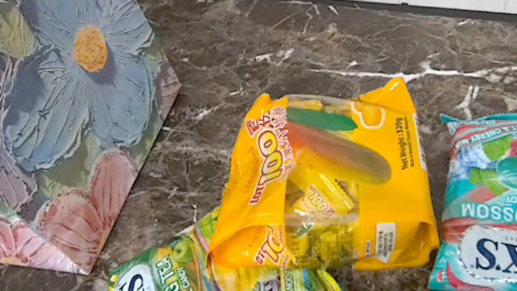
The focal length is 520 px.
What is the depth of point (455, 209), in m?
0.367
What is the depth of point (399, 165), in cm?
36.3
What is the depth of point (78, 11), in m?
0.421
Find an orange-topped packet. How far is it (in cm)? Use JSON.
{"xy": [325, 201], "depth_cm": 34.4}
